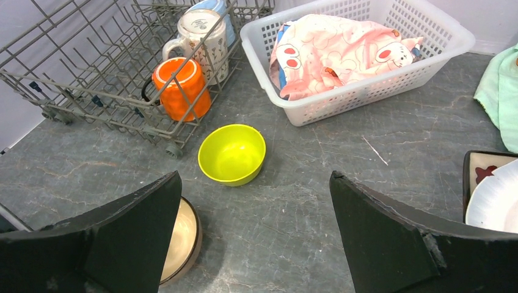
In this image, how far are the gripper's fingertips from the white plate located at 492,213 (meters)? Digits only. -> 0.264
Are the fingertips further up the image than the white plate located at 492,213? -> yes
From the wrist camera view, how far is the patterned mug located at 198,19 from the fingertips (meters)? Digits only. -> 0.437
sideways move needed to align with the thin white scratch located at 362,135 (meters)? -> 0.189 to the right
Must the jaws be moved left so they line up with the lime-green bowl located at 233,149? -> yes
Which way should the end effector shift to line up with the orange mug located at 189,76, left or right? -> left
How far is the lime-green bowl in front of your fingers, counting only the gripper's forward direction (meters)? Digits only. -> 0.220
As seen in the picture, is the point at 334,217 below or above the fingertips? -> below
